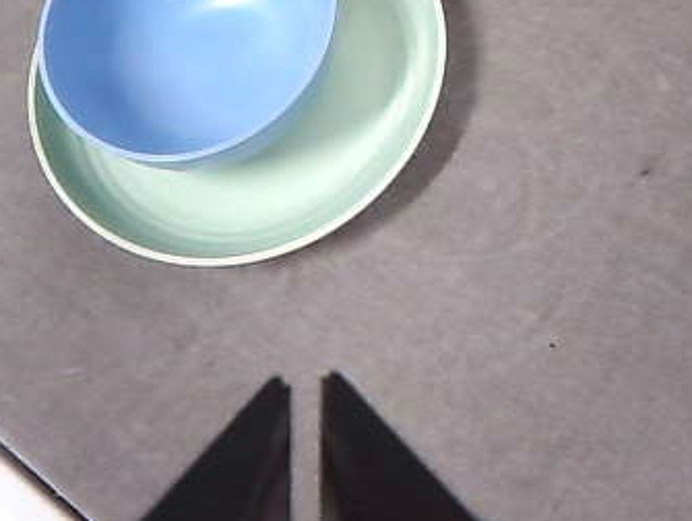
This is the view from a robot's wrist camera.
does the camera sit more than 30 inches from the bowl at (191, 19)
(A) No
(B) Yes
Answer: (A) No
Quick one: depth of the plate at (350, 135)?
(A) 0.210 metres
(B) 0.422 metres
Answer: (B) 0.422 metres
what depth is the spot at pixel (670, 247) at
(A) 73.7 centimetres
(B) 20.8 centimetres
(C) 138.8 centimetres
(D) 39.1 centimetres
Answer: (D) 39.1 centimetres
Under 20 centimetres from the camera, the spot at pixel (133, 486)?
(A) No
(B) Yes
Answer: (A) No
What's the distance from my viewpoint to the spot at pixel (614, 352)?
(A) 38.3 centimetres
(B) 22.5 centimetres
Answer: (A) 38.3 centimetres
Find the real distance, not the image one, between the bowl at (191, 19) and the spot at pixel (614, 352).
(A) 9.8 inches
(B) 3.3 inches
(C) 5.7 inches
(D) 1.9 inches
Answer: (A) 9.8 inches
